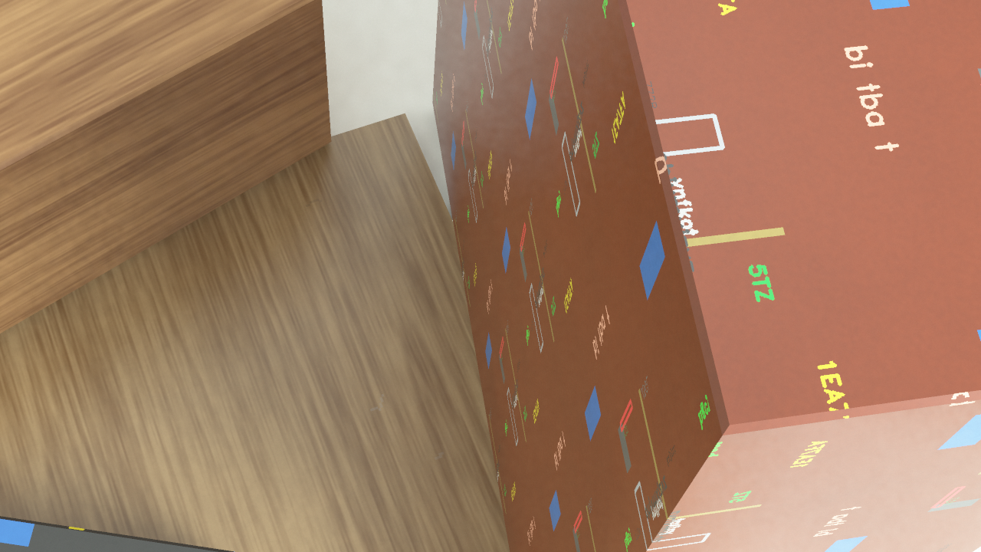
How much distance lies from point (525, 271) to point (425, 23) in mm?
163

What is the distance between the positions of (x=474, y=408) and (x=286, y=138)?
0.086 m

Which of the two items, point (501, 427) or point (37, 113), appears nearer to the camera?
point (37, 113)

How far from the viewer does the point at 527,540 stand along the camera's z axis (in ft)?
1.042

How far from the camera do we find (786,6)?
0.577ft

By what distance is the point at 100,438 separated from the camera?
359 millimetres

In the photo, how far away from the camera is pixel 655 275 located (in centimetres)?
17.3

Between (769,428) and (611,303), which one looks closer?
(769,428)

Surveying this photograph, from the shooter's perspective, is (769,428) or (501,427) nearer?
(769,428)

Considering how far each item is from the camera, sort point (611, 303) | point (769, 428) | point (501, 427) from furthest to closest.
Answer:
point (501, 427) > point (611, 303) > point (769, 428)

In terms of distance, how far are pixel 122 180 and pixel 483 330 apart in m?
0.093

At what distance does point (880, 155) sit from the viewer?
0.168 m

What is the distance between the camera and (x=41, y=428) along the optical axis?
0.359m

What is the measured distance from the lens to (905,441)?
16.7 cm

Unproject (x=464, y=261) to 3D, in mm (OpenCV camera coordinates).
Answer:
(-7, -4, 374)

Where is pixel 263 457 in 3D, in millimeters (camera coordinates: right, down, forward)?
(-56, 45, 359)

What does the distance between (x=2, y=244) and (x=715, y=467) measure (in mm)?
222

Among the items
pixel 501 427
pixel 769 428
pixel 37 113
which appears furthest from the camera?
pixel 501 427

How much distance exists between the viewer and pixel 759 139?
16.8cm

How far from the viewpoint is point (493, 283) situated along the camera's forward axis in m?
0.321

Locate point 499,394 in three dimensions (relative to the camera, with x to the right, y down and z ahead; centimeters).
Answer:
(0.2, 2.7, 33.6)

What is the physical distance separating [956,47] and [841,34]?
14mm

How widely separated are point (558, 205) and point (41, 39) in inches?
5.94
